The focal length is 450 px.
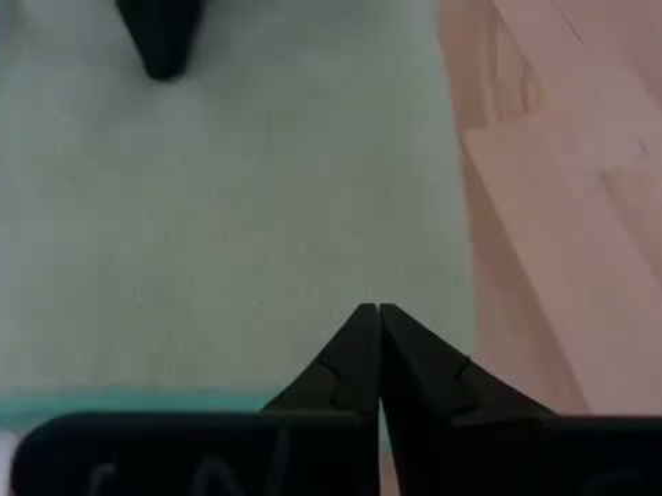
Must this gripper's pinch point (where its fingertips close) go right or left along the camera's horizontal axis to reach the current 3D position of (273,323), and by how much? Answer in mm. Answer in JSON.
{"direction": "left", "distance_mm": 33}

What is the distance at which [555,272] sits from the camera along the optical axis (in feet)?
0.526

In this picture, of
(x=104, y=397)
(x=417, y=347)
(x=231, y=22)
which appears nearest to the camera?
(x=417, y=347)

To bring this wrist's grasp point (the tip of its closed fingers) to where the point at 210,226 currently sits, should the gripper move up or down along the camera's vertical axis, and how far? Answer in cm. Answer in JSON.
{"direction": "up", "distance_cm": 2.8}

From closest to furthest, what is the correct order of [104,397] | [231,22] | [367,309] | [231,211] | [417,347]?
1. [417,347]
2. [367,309]
3. [104,397]
4. [231,211]
5. [231,22]

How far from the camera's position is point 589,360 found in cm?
14.9

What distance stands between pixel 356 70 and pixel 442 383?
0.159m

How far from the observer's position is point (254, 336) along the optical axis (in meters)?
0.150

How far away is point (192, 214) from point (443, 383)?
125mm

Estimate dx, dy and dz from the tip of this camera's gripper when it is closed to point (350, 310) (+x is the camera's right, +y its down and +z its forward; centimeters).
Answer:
(-0.6, 0.1, 4.5)

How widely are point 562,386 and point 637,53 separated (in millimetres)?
158

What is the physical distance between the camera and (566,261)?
0.162 meters

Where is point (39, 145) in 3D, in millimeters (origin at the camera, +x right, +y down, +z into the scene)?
(-113, -40, 176)

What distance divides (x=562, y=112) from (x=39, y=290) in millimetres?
213

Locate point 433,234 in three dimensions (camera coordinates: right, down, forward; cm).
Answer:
(3.8, -0.5, 16.5)

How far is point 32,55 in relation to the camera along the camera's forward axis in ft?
0.629

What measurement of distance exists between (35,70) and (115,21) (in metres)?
0.040

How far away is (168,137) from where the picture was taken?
17.8cm

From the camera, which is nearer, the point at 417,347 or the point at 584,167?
the point at 417,347

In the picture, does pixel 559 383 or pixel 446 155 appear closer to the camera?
pixel 559 383

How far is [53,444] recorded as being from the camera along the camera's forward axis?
0.035m

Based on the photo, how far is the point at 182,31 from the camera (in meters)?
0.186

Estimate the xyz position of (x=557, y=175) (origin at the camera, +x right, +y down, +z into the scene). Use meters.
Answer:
(0.090, -0.029, 0.175)

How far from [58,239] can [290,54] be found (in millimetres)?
118

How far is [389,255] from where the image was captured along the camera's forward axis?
6.37 inches

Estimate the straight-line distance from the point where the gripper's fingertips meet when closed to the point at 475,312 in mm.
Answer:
59

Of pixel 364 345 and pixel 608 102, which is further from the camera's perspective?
pixel 608 102
